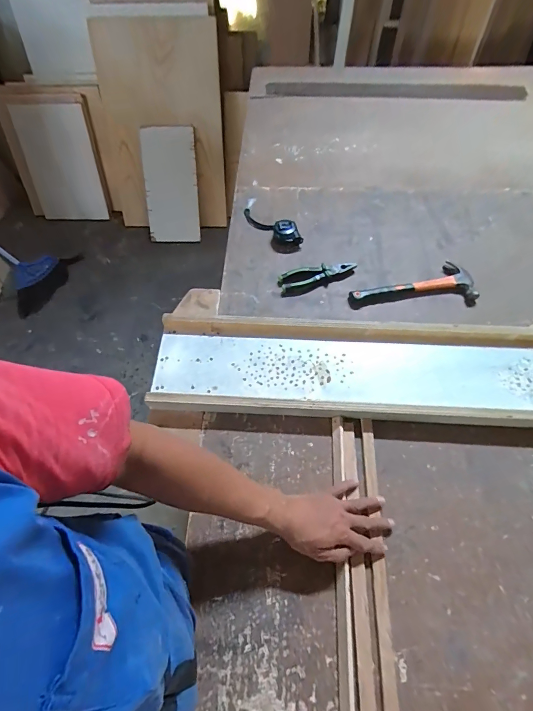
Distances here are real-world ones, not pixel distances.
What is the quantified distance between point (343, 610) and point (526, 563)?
11.48 inches

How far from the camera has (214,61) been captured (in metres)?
1.521

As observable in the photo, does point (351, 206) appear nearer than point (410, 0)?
Yes

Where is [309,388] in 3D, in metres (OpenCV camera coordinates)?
(0.080, 0.061, 0.654)

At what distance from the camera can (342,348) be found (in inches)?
26.96

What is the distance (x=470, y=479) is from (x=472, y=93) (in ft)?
3.867

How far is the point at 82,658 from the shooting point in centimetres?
19.8

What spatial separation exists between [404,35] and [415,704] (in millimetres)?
1875

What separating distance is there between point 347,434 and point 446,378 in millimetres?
214

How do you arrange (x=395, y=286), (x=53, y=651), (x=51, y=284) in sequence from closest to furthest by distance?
(x=53, y=651) < (x=395, y=286) < (x=51, y=284)

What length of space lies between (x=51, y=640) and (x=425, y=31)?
1823 millimetres

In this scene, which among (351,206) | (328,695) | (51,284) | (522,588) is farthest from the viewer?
(51,284)

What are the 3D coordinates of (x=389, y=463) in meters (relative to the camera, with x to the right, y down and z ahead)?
(0.211, 0.185, 0.601)

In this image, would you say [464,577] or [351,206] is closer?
[464,577]

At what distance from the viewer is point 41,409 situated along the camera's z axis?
0.860 ft

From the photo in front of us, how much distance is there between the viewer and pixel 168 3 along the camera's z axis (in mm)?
1408

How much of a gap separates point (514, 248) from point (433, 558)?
70.7 centimetres

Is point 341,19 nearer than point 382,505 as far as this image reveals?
No

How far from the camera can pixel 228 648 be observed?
49.1 cm

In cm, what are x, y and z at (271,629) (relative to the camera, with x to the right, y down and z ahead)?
(0.8, 39.2, 50.0)

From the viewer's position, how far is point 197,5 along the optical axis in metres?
1.434

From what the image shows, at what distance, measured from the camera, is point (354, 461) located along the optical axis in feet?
1.945

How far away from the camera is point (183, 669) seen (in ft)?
1.129
